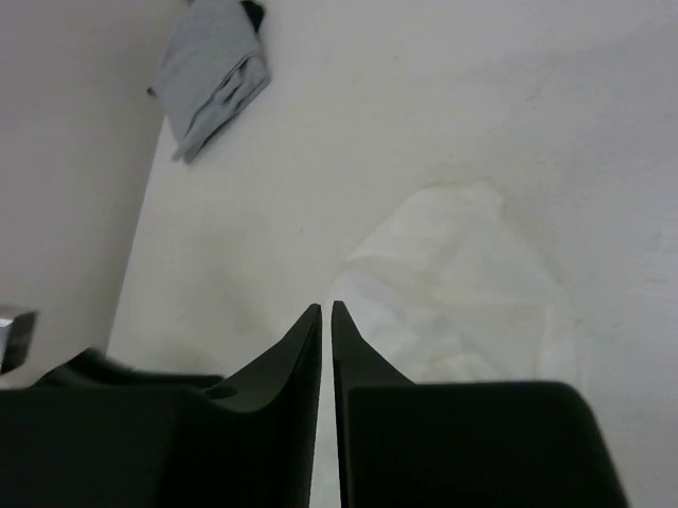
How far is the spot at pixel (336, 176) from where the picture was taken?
Around 38.3 cm.

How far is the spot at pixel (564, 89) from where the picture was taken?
Around 26.2 cm.

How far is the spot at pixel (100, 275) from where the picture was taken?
Around 69.7 cm.

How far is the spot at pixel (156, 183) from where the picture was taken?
Around 63.9 cm.

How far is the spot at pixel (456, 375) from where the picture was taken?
Around 27.4 cm.

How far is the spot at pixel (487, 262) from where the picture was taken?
Around 27.4 cm.

